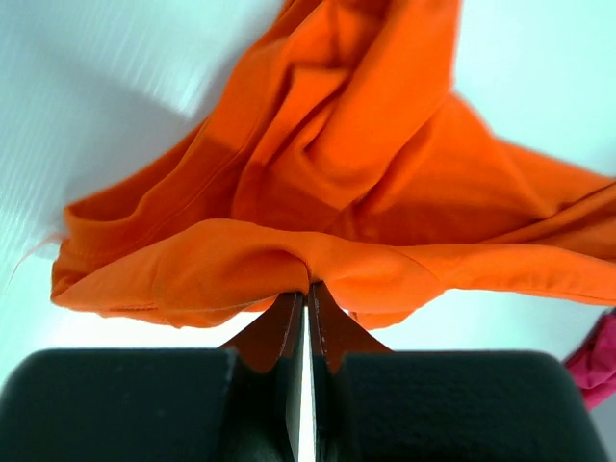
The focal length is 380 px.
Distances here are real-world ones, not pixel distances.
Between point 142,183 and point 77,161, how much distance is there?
0.034m

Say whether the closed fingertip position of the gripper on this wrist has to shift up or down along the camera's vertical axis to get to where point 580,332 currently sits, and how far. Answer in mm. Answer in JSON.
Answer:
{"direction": "down", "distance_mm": 123}

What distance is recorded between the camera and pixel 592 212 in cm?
38.8

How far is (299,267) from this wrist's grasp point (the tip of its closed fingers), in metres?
0.013

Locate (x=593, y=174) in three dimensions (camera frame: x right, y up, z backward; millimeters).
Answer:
(288, 63, -380)

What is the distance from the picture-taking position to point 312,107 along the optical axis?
0.224 metres

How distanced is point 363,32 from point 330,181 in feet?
0.292

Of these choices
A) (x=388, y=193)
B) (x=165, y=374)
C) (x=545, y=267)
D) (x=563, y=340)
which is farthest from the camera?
(x=563, y=340)

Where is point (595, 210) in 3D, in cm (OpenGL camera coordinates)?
(29.7, 2.8, -38.9)

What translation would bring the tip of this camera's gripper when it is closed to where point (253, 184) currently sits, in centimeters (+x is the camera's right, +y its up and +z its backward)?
(-3.3, 5.0, -8.3)

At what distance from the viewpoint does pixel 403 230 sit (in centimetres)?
30.8

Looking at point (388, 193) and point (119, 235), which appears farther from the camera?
point (388, 193)

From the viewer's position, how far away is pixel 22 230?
19.7 centimetres

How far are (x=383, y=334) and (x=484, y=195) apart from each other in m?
0.152

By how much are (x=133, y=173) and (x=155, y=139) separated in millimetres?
23

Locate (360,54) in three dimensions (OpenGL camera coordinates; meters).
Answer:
(0.030, 0.110, -0.226)

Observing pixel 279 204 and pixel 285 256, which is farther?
pixel 279 204

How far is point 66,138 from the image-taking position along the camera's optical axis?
190 millimetres

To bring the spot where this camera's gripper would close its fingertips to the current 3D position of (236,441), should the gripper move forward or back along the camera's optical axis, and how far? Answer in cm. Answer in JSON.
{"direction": "back", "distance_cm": 11.2}

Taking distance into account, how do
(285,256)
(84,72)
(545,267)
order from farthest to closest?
(545,267)
(84,72)
(285,256)

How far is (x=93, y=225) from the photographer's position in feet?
0.672

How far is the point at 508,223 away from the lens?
1.165ft

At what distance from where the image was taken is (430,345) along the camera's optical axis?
1.274 ft

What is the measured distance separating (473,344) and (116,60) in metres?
0.424

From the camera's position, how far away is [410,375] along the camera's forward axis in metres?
0.032

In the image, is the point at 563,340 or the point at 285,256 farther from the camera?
the point at 563,340

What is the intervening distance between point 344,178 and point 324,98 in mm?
49
